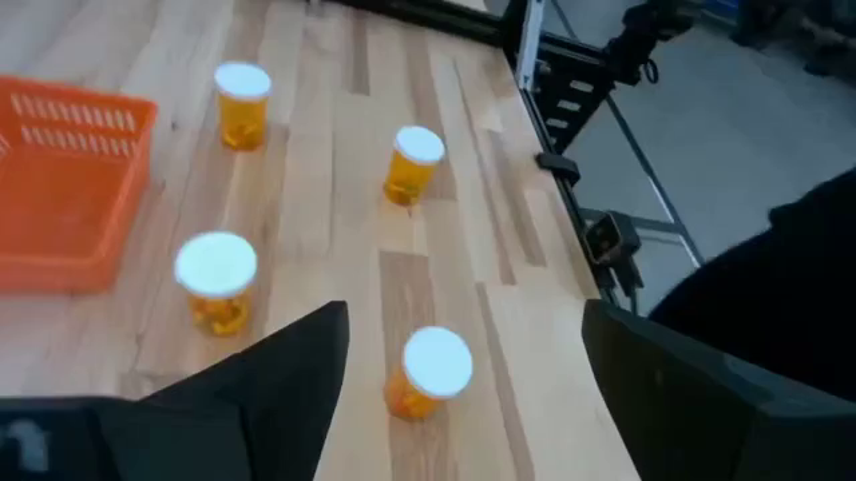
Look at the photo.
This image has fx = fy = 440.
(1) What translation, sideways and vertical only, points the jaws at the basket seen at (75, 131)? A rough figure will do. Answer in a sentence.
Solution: The lateral and vertical move bringing the gripper in line with the basket seen at (75, 131) is 287mm left and 24mm up.
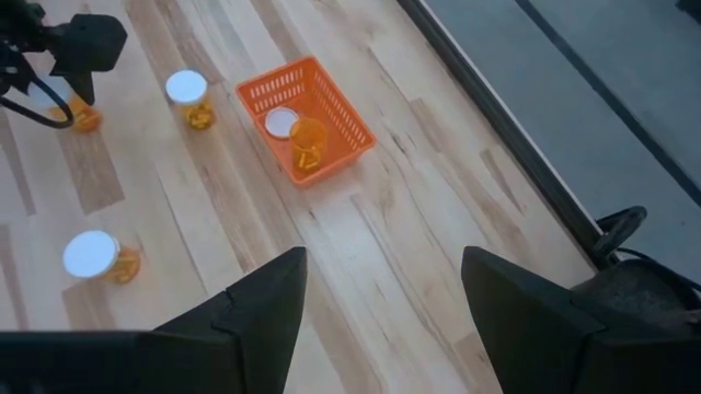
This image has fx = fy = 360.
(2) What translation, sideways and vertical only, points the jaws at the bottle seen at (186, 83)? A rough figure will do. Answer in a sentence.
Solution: The lateral and vertical move bringing the gripper in line with the bottle seen at (186, 83) is 205mm left and 37mm up.
